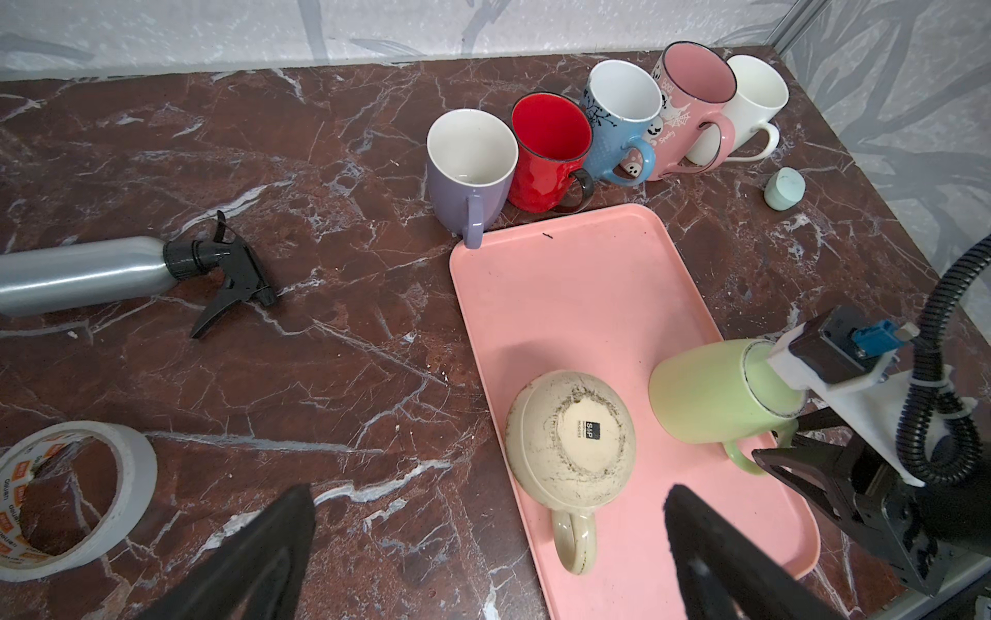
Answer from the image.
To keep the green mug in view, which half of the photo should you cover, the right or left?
Left.

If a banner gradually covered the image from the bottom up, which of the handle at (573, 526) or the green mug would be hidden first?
The handle.

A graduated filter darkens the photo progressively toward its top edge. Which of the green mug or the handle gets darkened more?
The green mug.

